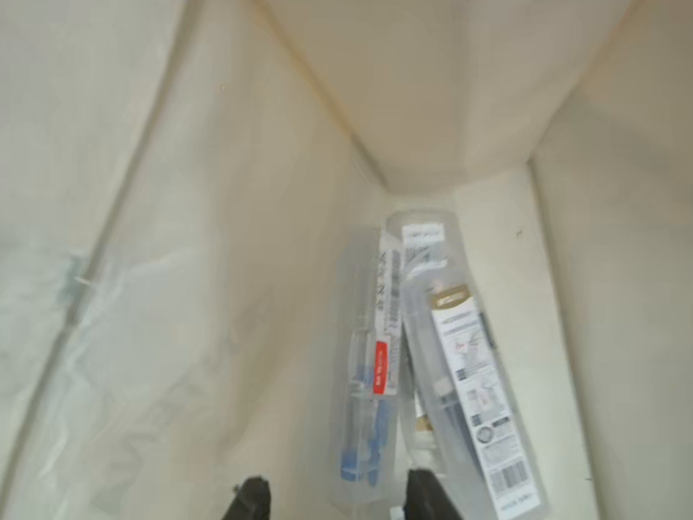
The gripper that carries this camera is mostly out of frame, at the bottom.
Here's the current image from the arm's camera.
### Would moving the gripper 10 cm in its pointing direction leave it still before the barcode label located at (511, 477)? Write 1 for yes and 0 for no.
0

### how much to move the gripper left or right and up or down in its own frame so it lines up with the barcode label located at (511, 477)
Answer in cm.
right by 8.8, then down by 8.9

